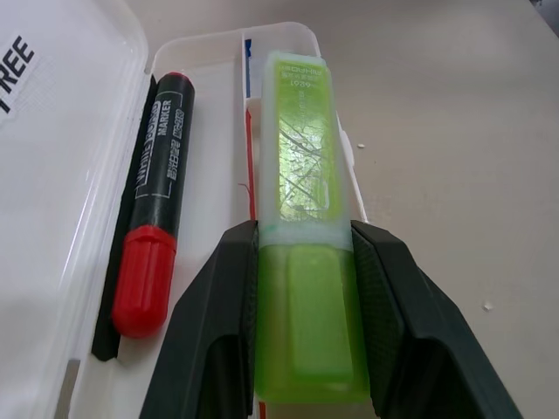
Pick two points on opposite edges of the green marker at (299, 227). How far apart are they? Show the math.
Physical size ≈ 2.6 cm
Opposite edges: (258, 227), (350, 227)
Size in the image = 350 - 258 = 92 px
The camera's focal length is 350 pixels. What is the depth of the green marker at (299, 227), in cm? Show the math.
Distance = focal length · physical size / size in the image = 350 · 2.6 / 92 = 9.9 cm
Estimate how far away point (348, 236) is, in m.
0.10
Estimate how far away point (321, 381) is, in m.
0.07
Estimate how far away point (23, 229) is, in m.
0.10
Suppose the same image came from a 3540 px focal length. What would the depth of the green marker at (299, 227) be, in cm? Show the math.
Distance = focal length · physical size / size in the image = 3540 · 2.6 / 92 = 100.0 cm
